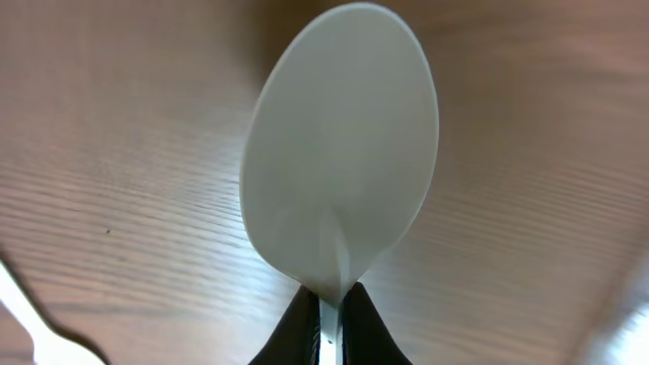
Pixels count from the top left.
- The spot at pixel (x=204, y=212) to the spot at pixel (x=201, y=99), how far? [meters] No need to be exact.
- The spot at pixel (x=201, y=99) lies at a distance from the spot at pixel (x=204, y=212) of about 0.06 m.
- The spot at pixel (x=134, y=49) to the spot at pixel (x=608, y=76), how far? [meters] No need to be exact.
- The spot at pixel (x=608, y=76) lies at a distance from the spot at pixel (x=134, y=49) of about 0.22 m.
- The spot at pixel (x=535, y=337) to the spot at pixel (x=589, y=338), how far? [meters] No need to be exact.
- The spot at pixel (x=589, y=338) lies at a distance from the spot at pixel (x=535, y=337) of about 0.04 m.
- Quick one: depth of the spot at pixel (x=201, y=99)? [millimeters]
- The distance from the camera to the spot at pixel (x=201, y=99) is 147 mm.
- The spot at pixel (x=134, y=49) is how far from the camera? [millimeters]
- From where the picture was taken, the spot at pixel (x=134, y=49) is about 138 mm away.
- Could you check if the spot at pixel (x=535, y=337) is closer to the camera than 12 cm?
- No.
